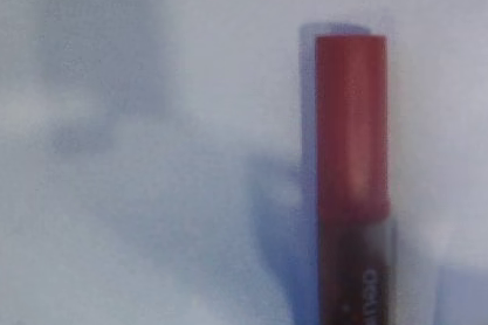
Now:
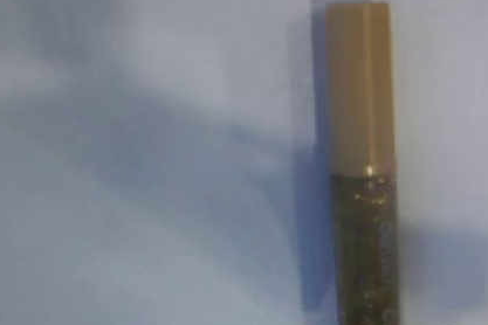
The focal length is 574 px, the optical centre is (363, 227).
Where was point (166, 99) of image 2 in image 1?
out of view
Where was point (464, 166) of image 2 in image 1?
out of view
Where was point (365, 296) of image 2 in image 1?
out of view
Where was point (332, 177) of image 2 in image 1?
out of view
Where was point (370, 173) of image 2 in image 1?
out of view
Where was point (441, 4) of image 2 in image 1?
out of view
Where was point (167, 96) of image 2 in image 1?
out of view
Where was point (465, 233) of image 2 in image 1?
out of view
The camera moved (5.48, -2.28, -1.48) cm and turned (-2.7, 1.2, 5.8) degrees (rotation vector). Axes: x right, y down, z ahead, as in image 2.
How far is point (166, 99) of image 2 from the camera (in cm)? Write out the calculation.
Same point in image 1: out of view, so can't triangulate
Depth by eye ≈ 11.8 cm
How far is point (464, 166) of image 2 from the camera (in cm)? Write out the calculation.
Same point in image 1: out of view, so can't triangulate
Depth by eye ≈ 13.0 cm
